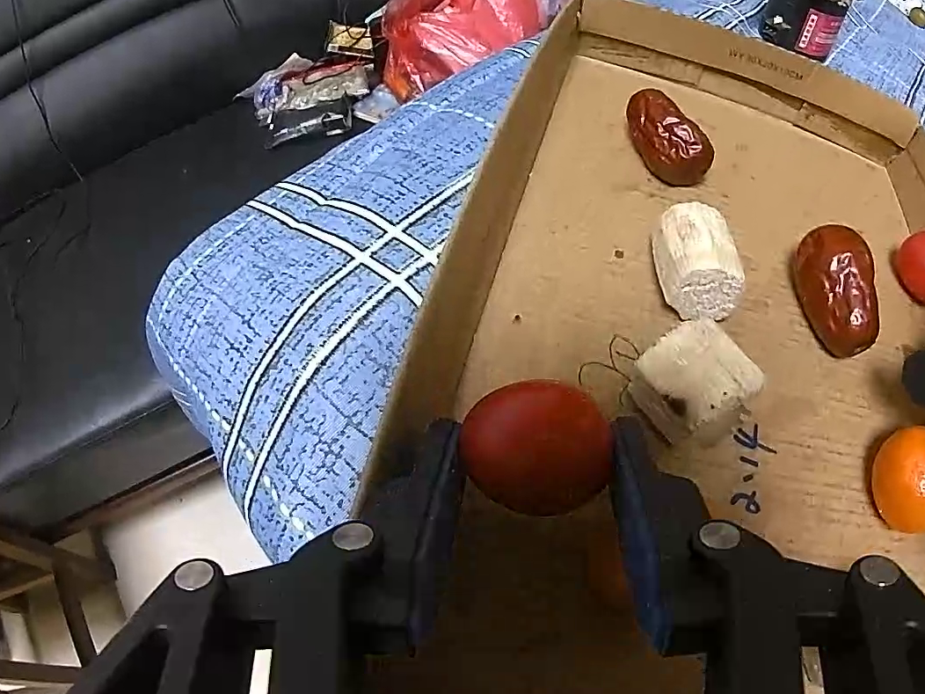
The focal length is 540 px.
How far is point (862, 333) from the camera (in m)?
0.16
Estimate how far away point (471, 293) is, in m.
0.15
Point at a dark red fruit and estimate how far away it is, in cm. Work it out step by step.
Position in the image: (537, 448)
Edges: (458, 446), (608, 449)
Size in the image = sqrt((608 - 458)**2 + (449 - 446)**2) = 150 px
Actual size ~ 3.1 cm
Depth = focal length * actual size / size in the image = 540 * 3.1 / 150 = 11.2 cm
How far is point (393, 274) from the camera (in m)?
0.16
